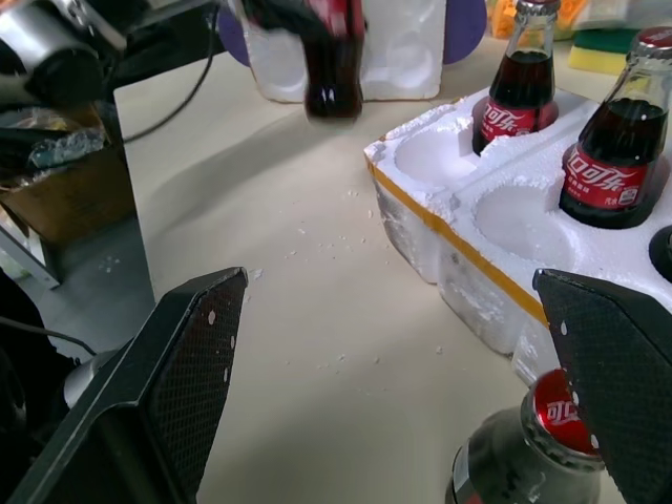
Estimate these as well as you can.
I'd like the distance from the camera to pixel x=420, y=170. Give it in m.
0.347 metres.
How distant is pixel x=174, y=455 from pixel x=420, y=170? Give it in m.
0.317 metres.
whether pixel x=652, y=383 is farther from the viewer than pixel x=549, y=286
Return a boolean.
False
